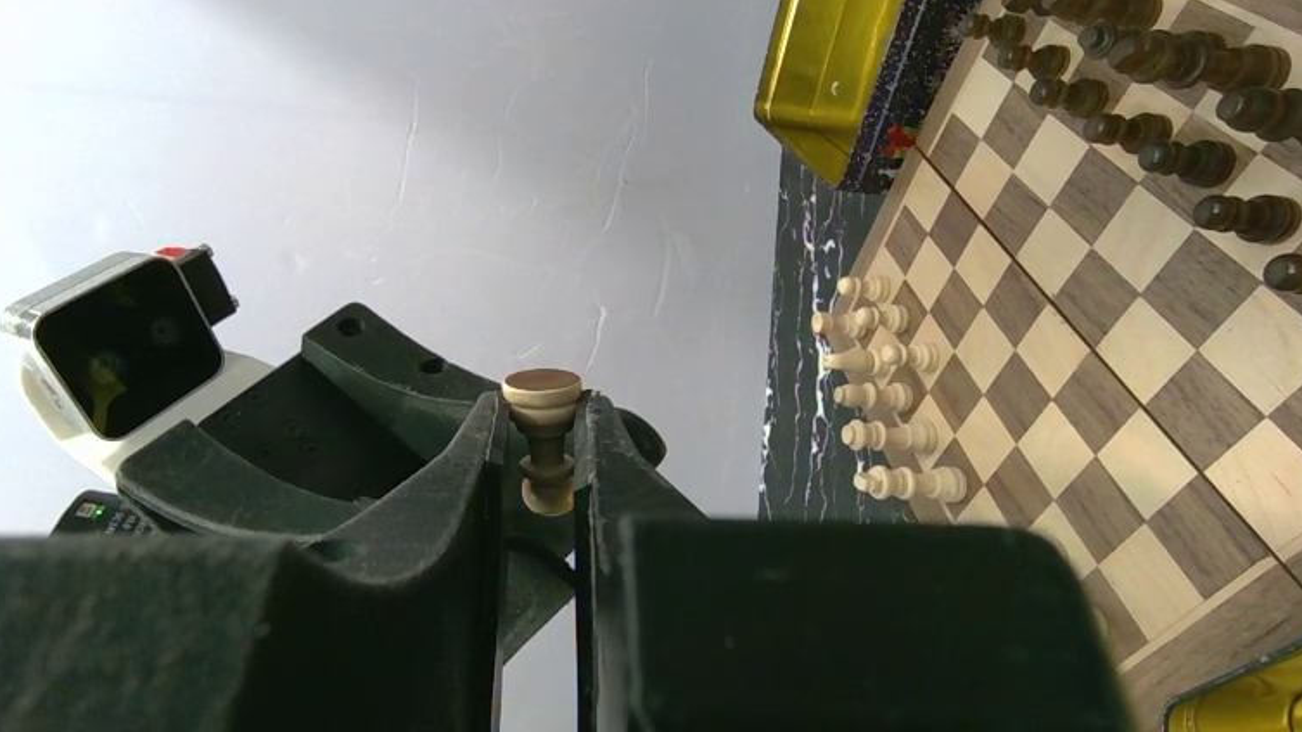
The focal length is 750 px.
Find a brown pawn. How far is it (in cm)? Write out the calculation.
Position in the image: (1199, 161)
Opposite edges: (1140, 164), (1235, 164)
Span in pixels = 1235 - 1140 = 95 px
True span ~ 3.0 cm
Distance = focal length * true span / span in pixels = 750 * 3.0 / 95 = 23.7 cm
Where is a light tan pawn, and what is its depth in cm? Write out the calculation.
Position in the image: (542, 390)
Opposite edges: (542, 369), (542, 514)
Span in pixels = 514 - 369 = 145 px
True span ~ 2.8 cm
Distance = focal length * true span / span in pixels = 750 * 2.8 / 145 = 14.5 cm
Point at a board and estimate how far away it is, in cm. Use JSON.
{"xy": [1117, 402], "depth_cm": 28.6}
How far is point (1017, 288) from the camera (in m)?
0.341
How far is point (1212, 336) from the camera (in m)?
0.252
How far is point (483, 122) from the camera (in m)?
0.674
